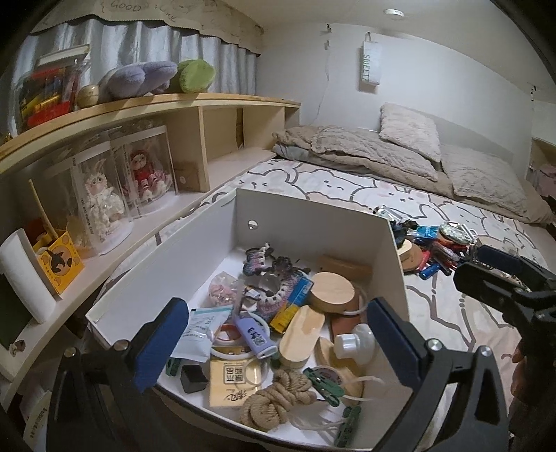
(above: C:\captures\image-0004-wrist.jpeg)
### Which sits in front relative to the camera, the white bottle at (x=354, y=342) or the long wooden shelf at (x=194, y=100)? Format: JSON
{"answer": "white bottle"}

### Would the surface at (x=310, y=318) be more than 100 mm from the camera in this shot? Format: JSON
{"answer": true}

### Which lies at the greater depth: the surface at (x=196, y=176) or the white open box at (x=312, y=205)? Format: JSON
{"answer": "surface at (x=196, y=176)"}

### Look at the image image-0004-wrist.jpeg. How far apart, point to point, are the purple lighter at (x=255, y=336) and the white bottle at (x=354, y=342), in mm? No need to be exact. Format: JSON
{"answer_mm": 110}

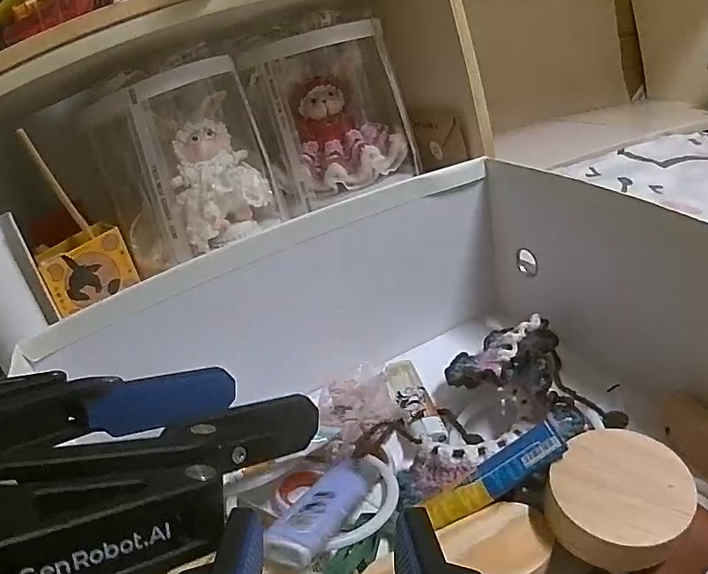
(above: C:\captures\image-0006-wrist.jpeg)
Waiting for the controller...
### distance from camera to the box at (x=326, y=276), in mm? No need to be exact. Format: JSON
{"answer_mm": 318}

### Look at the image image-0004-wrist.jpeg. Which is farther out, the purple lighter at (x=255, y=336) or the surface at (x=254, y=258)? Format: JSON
{"answer": "surface at (x=254, y=258)"}

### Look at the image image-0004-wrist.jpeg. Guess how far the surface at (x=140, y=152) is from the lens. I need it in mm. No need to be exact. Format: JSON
{"answer_mm": 461}

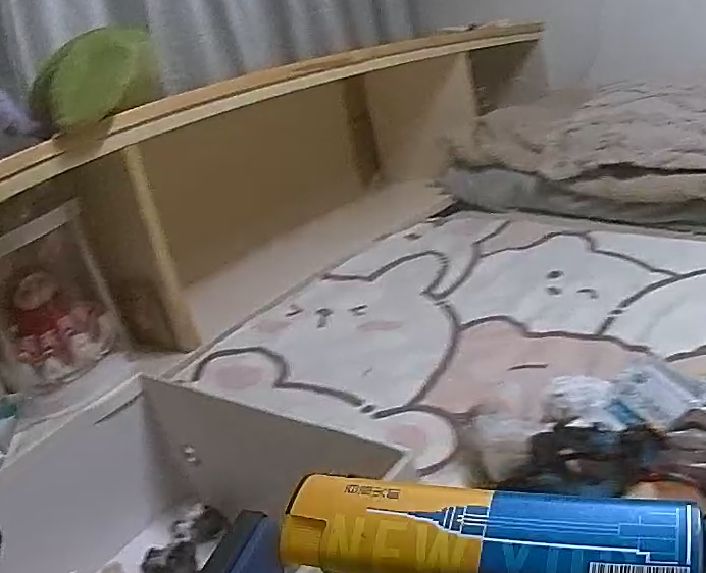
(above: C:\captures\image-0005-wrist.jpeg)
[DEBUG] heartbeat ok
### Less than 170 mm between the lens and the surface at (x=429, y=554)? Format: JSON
{"answer": true}

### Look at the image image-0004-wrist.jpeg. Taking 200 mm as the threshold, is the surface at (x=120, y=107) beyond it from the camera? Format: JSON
{"answer": true}

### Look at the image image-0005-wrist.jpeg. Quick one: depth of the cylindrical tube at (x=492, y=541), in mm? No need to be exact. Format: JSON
{"answer_mm": 98}

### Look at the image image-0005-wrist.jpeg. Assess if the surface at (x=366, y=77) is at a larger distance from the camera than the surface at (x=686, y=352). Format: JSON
{"answer": true}

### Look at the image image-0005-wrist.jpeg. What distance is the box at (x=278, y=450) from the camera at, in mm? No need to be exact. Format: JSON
{"answer_mm": 377}

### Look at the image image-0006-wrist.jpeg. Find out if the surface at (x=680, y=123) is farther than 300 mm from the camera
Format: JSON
{"answer": true}

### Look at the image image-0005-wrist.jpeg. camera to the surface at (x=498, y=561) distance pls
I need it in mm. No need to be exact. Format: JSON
{"answer_mm": 95}

